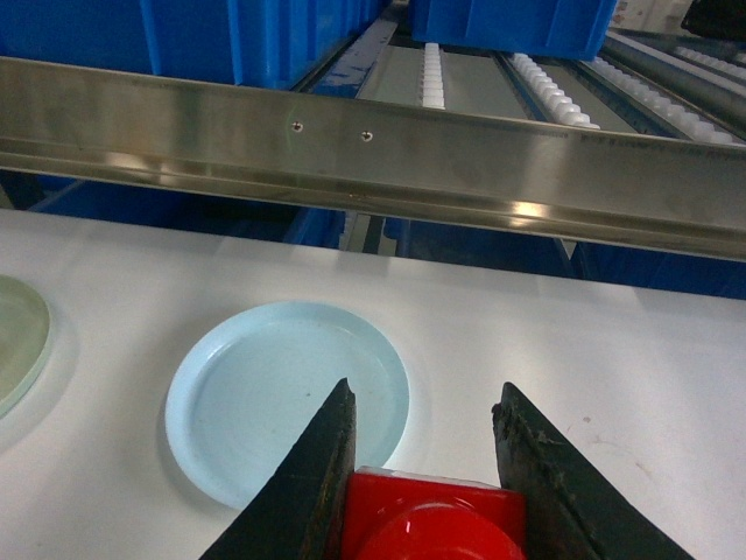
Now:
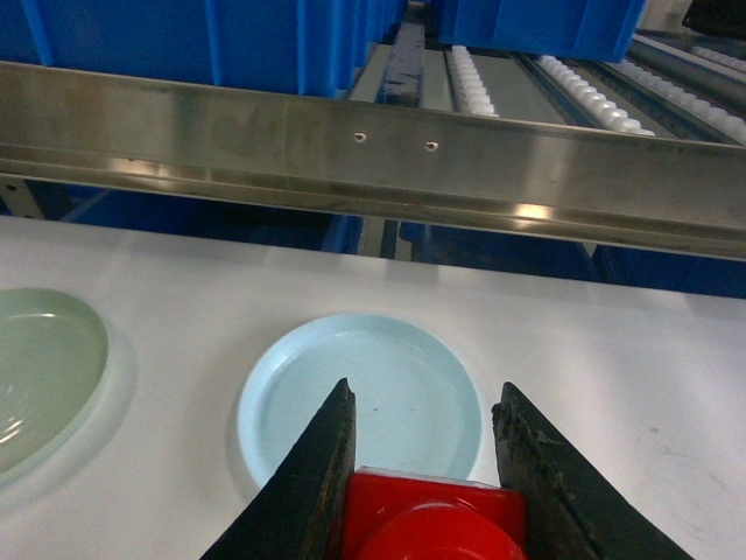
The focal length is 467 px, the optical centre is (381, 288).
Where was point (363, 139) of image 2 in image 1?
[300, 129]
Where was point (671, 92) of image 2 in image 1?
[637, 90]
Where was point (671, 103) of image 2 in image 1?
[635, 100]
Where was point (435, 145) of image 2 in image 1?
[371, 135]
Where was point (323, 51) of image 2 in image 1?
[256, 42]
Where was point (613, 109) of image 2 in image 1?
[569, 104]
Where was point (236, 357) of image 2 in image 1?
[177, 342]
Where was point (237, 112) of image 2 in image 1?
[176, 102]
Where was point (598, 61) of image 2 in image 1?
[573, 59]
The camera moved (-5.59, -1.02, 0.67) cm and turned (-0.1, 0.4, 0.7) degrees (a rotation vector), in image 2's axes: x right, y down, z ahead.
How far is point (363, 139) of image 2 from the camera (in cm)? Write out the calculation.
Same point in image 1: (300, 129)
Lens distortion: small
With the camera's turn undone = (300, 129) rotated by (0.1, -0.4, -0.7) degrees = (295, 129)
Parallax in x = 295 − 363 = -68 px
Pixels from centre = 295 − 381 = -86 px
Depth = (focal length × move right − pixels from centre × move ahead) / parallax = (467 × (-5.59) − (-86) × 0.67) / (-68) = (-2610.53 − (-57.62)) / (-68) = -2552.91 / (-68) = 37.5 cm
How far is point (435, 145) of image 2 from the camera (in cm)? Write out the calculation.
Same point in image 1: (371, 135)
Lens distortion: small
With the camera's turn undone = (371, 135) rotated by (0.1, -0.4, -0.7) degrees = (366, 134)
Parallax in x = 366 − 435 = -69 px
Pixels from centre = 366 − 381 = -15 px
Depth = (focal length × move right − pixels from centre × move ahead) / parallax = (467 × (-5.59) − (-15) × 0.67) / (-69) = (-2610.53 − (-10.05)) / (-69) = -2600.48 / (-69) = 37.7 cm
